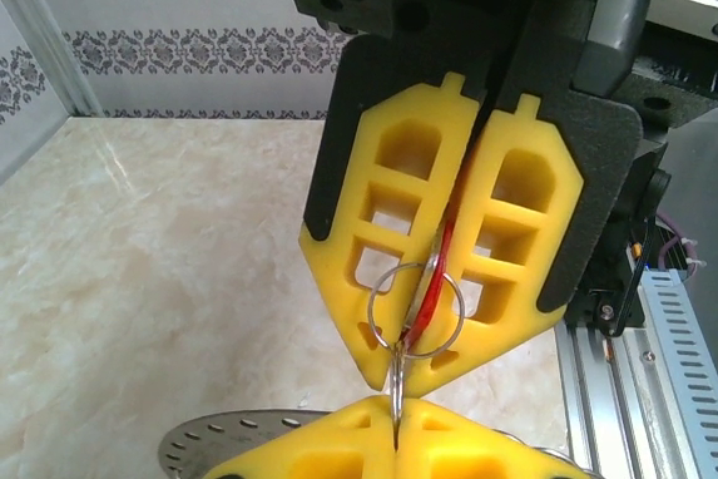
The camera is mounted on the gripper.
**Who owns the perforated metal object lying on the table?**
The photo can't tell us who owns it.

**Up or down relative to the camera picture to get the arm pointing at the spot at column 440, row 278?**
up

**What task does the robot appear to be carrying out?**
It seems to be handling a small item on a metal ring, perhaps passing it between two grippers.

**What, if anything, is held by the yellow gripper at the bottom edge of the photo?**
It is pinching a thin, shiny metal piece between its tips.

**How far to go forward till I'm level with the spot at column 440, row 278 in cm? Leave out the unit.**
1.2

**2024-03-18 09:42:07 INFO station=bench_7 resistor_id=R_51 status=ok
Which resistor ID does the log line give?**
R_51

